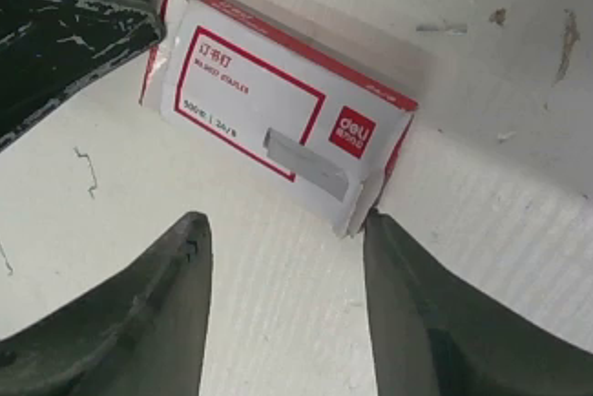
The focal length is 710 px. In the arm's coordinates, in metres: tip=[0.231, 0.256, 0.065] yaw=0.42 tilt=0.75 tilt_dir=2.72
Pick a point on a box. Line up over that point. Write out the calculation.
Box: at (318, 128)
Spot straight below the gripper: (361, 175)
Gap right in the picture ≈ -0.012 m
Gap up in the picture ≈ 0.010 m
Picture right, in the arm's axes = (cos(yaw), sin(yaw)) = (cos(0.42), sin(0.42)) = (0.913, 0.408)
Picture up, in the arm's axes = (-sin(yaw), cos(yaw)) = (-0.408, 0.913)
Move = gap right × picture right + gap up × picture up = -0.012 × (0.913, 0.408) + 0.010 × (-0.408, 0.913) = (-0.015, 0.004) m
New position = tip + move = (0.231, 0.256) + (-0.015, 0.004) = (0.216, 0.260) m
Distance to move = √((-0.015)² + 0.004²) = 0.016 m
Lined up before moving (within 0.02 m)? 0.016 < 0.02, so yes
